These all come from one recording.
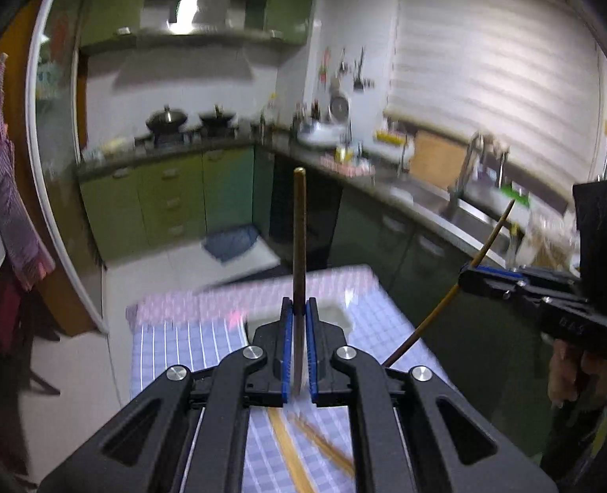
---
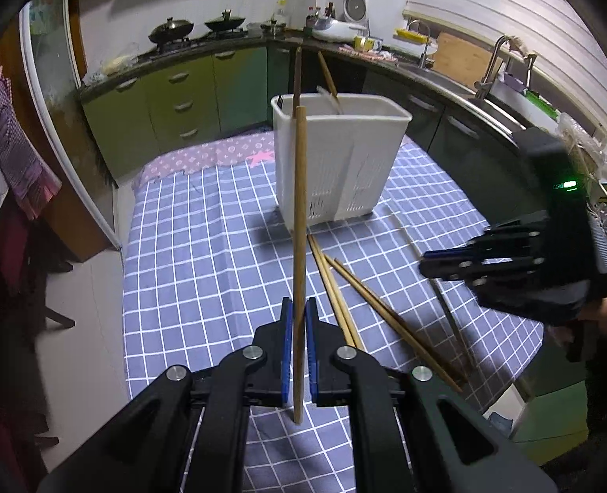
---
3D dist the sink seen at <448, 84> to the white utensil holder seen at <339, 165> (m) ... 1.05
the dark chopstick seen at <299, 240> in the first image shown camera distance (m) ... 0.11
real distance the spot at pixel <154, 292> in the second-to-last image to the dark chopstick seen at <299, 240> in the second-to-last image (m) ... 1.62
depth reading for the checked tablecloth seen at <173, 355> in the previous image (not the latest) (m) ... 0.38
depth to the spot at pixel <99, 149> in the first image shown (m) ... 1.11
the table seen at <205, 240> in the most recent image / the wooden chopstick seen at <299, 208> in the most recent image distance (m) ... 0.22
